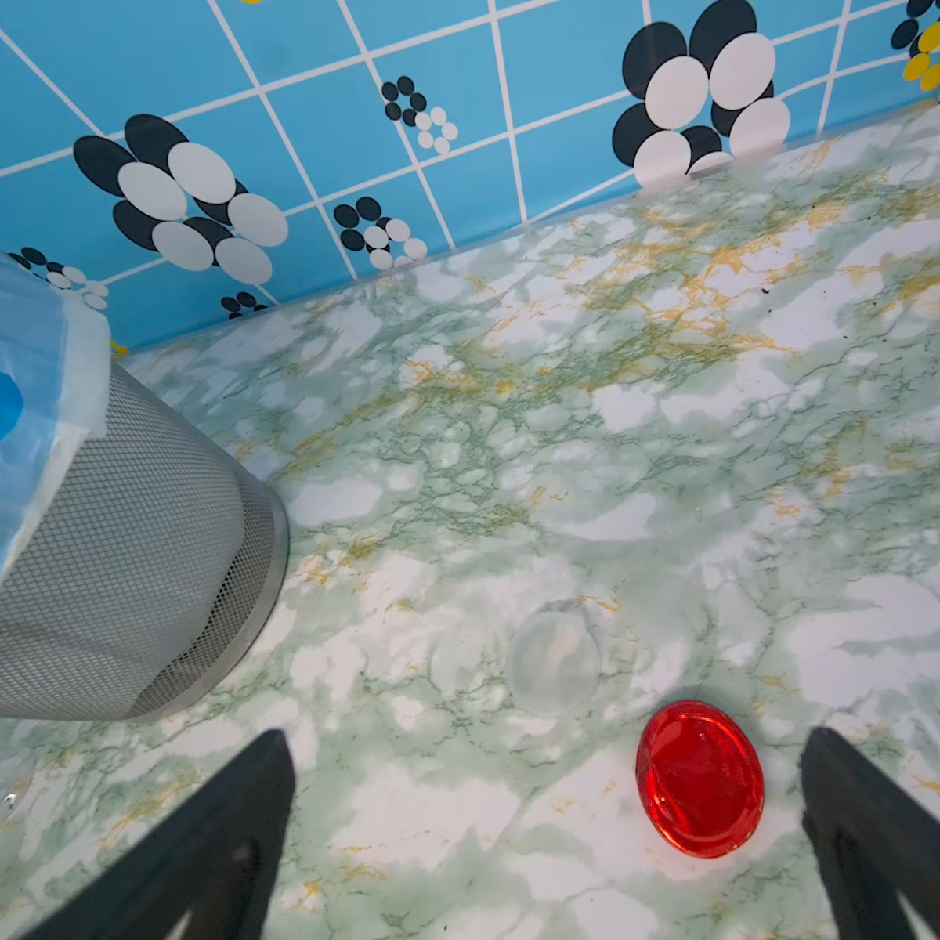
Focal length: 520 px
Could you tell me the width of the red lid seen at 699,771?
~6.0 centimetres
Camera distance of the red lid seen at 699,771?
~26.2 centimetres
